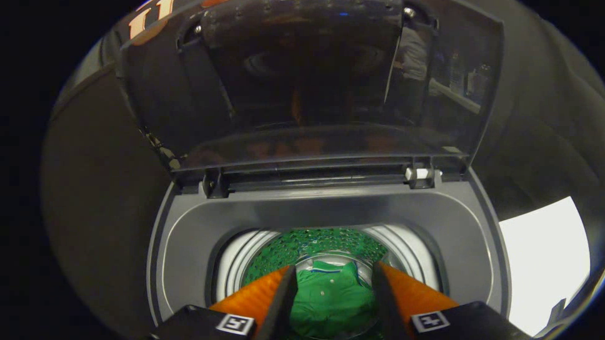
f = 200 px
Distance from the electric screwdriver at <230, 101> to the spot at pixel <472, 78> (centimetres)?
electric screwdriver not found
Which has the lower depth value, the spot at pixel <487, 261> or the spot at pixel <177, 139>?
spot at pixel <487, 261>
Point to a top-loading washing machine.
<329, 212>
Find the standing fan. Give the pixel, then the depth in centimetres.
standing fan not visible
